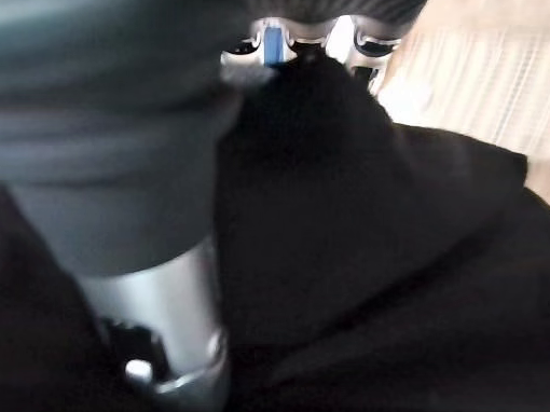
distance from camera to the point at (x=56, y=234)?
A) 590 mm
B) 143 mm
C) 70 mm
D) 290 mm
C) 70 mm
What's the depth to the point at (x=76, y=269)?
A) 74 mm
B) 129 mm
A) 74 mm
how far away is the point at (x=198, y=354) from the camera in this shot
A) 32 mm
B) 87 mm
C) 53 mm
B) 87 mm
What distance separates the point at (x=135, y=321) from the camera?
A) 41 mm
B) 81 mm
B) 81 mm
